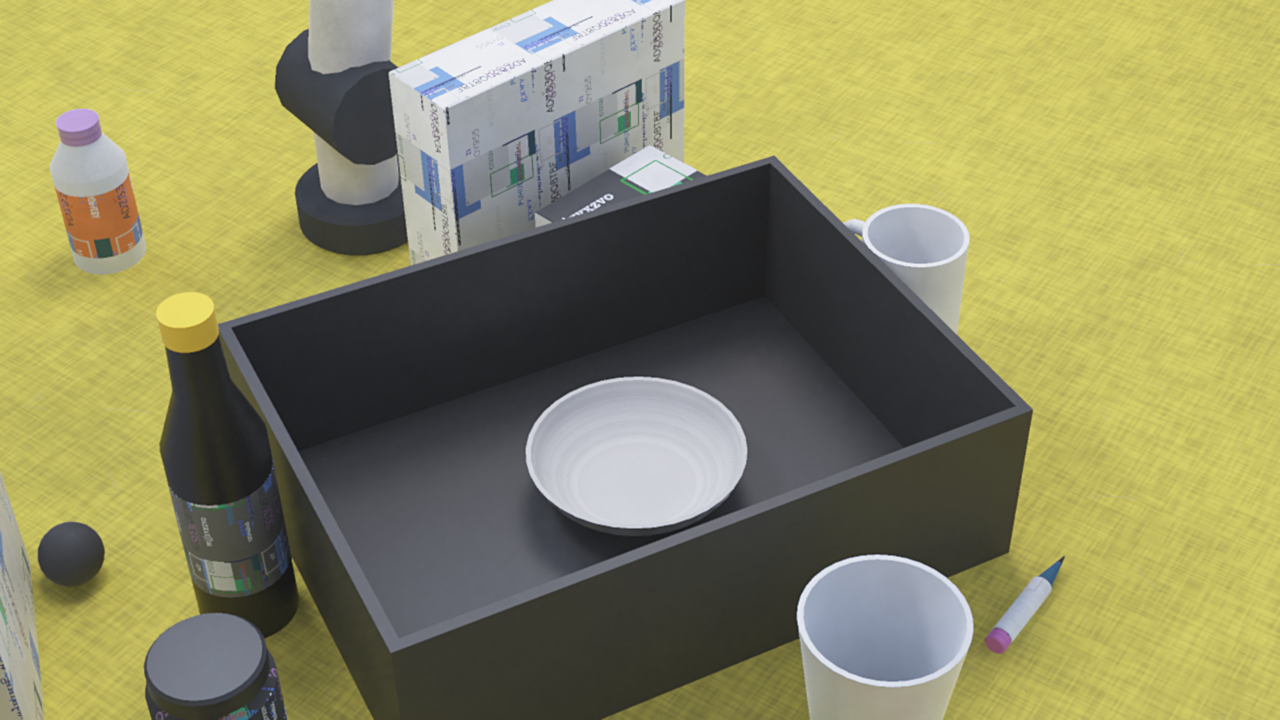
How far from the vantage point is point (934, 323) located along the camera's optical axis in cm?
113.3

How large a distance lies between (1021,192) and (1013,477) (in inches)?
16.00

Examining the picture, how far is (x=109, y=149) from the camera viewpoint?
133.6 cm

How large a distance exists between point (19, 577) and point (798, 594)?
45.8cm

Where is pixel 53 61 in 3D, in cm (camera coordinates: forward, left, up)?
(161.6, 51.6, 26.3)

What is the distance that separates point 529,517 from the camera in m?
1.173

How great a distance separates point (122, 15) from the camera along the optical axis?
167.7 centimetres

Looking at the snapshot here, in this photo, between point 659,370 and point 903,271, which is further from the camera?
point 659,370

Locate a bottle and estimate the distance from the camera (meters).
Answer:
(222,477), 1.013 meters

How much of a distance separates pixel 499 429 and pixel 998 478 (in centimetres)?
34.0

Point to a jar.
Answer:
(212, 672)

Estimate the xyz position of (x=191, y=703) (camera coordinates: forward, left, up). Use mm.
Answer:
(907, 221, -170)

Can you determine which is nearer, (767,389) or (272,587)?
(272,587)

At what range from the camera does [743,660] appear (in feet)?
3.555

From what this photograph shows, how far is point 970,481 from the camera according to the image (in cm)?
108.4

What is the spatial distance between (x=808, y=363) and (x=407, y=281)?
11.50 inches

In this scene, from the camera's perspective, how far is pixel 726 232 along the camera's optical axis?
1.289m

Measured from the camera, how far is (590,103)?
1.325 m

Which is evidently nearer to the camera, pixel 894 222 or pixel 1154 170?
pixel 894 222
